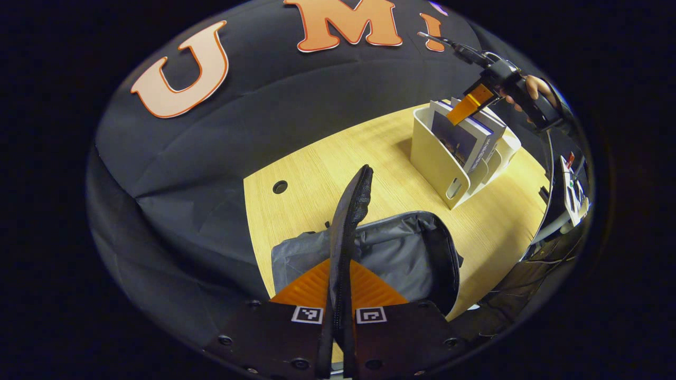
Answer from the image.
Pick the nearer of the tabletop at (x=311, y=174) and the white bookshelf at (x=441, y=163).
white bookshelf

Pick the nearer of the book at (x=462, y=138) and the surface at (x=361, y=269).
surface at (x=361, y=269)

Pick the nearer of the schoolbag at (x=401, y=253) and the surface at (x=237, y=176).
schoolbag at (x=401, y=253)

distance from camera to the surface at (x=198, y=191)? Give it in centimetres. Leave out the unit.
54.1

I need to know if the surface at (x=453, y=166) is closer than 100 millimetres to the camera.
no

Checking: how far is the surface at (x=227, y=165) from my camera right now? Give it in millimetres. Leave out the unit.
531

